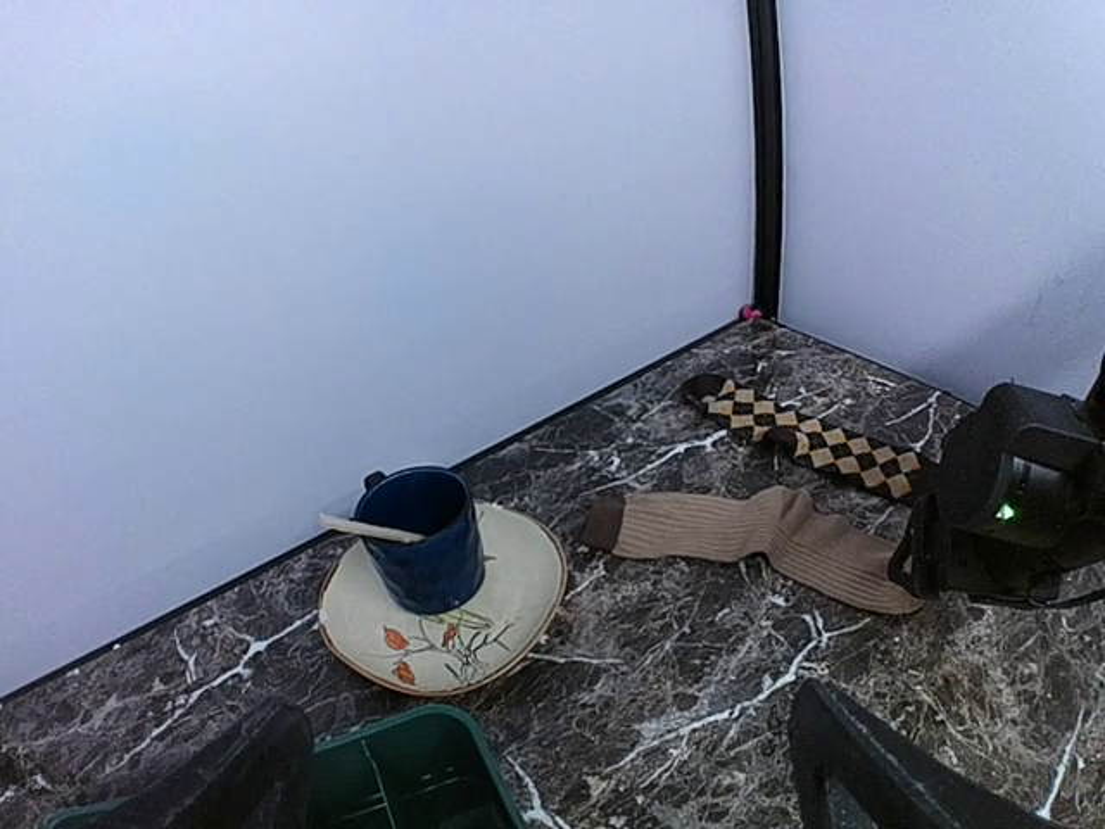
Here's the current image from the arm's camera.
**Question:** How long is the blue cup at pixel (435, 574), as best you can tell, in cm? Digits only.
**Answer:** 11.5

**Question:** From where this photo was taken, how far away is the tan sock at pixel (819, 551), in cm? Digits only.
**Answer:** 44.9

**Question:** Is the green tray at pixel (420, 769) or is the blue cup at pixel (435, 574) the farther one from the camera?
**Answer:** blue cup

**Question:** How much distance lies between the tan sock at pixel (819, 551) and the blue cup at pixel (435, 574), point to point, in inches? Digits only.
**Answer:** 12.2

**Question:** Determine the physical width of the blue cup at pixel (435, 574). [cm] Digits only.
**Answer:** 7.9

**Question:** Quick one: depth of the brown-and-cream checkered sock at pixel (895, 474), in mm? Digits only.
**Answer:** 501

